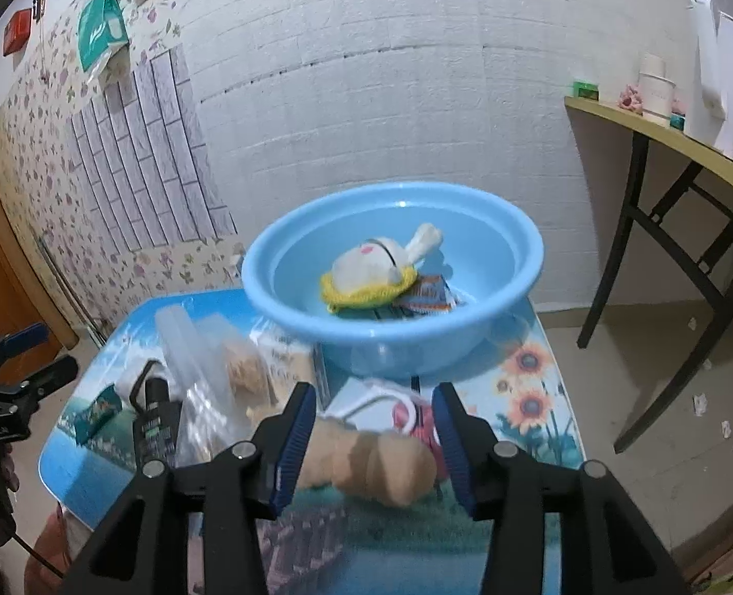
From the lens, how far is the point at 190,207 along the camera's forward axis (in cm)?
79.5

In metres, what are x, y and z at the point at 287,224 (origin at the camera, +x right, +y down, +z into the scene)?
(-0.081, -0.076, 0.312)

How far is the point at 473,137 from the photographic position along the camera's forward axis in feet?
2.01

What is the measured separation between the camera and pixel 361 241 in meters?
0.36

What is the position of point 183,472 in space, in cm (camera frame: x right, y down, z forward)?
(-5.0, 4.7, 6.6)

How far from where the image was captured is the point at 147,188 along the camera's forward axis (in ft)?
2.48

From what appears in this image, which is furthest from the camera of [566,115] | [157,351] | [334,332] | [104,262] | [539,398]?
[104,262]

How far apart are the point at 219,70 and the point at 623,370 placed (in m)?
1.41

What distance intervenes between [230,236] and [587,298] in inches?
44.39

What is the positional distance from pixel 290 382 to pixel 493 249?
0.22 meters

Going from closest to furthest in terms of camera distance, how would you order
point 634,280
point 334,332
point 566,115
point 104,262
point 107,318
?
point 334,332, point 566,115, point 634,280, point 104,262, point 107,318

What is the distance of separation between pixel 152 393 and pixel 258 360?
0.346 feet

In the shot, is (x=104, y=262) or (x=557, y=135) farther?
(x=104, y=262)

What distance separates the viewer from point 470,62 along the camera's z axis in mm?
503

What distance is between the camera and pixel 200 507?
6.0cm

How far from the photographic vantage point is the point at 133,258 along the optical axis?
3.076ft

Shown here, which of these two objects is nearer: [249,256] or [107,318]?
[249,256]

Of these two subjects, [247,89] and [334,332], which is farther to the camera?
[247,89]

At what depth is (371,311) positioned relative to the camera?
0.31 metres

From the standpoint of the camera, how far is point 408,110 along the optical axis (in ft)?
1.95

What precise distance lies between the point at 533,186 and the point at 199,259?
98.9cm

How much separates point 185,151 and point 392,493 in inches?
35.05

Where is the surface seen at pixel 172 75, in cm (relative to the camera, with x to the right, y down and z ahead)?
(-49.7, -57.0, 53.8)
